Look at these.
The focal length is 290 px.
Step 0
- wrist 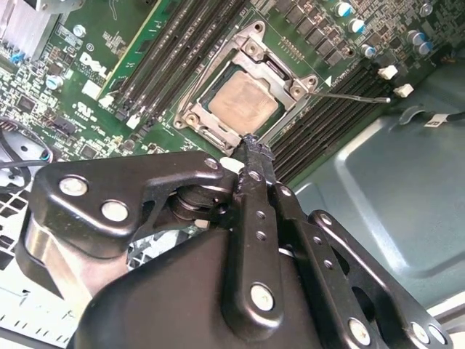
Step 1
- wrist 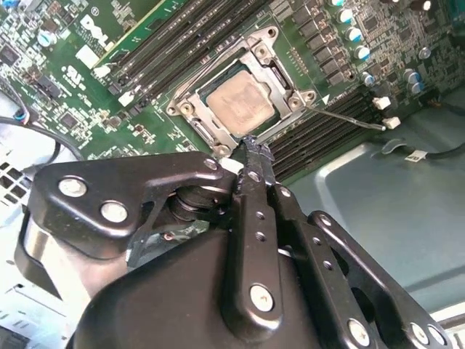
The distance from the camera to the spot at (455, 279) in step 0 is 12.9 centimetres.
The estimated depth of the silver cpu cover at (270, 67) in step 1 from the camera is 20.9 centimetres.
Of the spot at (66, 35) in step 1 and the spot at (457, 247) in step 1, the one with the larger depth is the spot at (66, 35) in step 1.
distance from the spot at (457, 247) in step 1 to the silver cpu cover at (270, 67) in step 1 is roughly 15.9 centimetres
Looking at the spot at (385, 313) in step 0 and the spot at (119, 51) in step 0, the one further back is the spot at (119, 51) in step 0.
